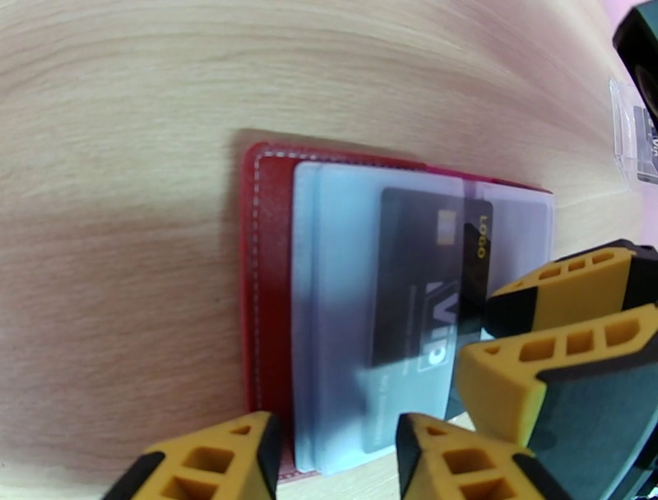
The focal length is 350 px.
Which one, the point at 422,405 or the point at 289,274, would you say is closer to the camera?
the point at 289,274

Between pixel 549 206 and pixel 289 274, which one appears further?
pixel 549 206

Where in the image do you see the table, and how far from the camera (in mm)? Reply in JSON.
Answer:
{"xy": [123, 122], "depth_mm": 67}

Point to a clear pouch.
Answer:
[635,139]

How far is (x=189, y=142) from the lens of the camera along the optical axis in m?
0.076

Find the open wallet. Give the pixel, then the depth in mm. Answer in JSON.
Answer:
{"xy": [264, 287], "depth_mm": 85}

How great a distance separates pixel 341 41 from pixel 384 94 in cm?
2.2

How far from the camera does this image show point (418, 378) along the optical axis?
11.0 cm

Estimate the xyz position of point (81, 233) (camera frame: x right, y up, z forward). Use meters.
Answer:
(-0.059, 0.006, 0.065)

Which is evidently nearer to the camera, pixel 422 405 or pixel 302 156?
pixel 302 156

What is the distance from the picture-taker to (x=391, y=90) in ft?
0.336

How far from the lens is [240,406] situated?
3.56 inches

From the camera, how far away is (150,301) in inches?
2.99

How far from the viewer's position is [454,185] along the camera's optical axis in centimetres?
10.7

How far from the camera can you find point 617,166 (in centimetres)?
25.3

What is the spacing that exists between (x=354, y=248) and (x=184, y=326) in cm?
4.8

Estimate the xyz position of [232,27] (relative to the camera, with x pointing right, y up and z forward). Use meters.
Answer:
(-0.027, 0.063, 0.075)

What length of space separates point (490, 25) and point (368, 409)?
178mm

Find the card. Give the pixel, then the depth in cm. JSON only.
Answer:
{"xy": [419, 270], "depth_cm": 10.3}

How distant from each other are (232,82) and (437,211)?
2.80 inches

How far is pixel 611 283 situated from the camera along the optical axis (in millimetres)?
90
